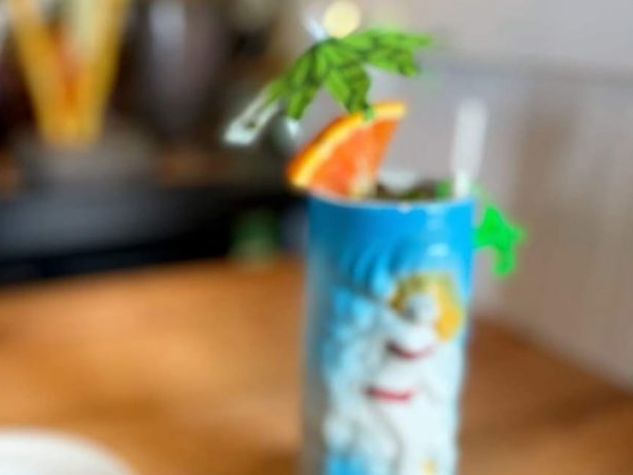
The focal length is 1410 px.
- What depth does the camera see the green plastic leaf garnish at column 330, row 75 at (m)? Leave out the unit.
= 0.511
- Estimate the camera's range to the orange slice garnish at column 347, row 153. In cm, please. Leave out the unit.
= 54.3
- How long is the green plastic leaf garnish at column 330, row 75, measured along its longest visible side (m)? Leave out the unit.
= 0.082
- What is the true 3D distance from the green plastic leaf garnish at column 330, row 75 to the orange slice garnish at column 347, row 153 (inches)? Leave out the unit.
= 1.6
